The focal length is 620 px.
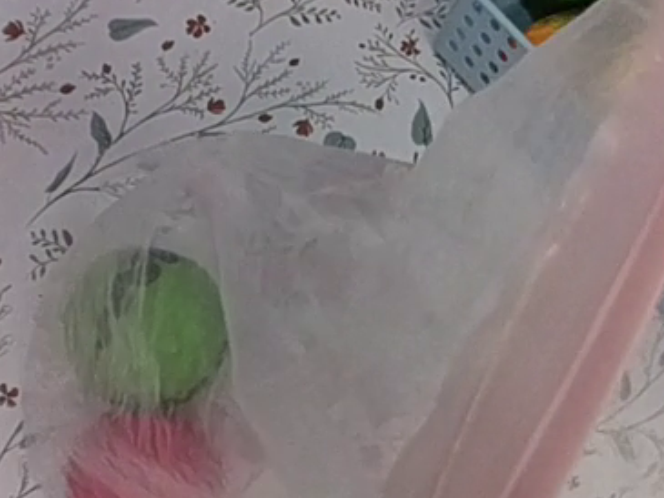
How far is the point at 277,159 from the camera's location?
369 millimetres

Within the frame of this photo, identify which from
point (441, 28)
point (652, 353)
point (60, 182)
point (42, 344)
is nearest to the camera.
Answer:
point (42, 344)

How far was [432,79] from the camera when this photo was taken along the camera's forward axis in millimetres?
402

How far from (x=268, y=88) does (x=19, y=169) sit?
16.3 cm

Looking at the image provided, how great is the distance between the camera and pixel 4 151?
1.129 feet

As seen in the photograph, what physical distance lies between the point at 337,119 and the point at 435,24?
0.107m

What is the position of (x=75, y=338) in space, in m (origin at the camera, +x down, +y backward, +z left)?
(0.048, -0.320, 0.142)

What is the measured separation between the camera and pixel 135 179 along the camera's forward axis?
1.158ft

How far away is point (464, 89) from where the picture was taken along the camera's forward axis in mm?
404

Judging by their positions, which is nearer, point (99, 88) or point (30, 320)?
point (30, 320)

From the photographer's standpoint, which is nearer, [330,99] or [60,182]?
[60,182]

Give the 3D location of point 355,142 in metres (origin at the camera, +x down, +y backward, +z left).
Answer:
(-0.066, -0.381, -0.014)

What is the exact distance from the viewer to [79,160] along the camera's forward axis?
35.0 centimetres

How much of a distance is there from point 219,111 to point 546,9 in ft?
0.786

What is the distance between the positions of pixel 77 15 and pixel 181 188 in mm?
146

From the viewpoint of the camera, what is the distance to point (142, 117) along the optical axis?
36.3cm

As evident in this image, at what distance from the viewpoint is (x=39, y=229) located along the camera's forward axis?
337mm

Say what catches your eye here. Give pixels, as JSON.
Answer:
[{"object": "pink zipper", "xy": [633, 257]}]
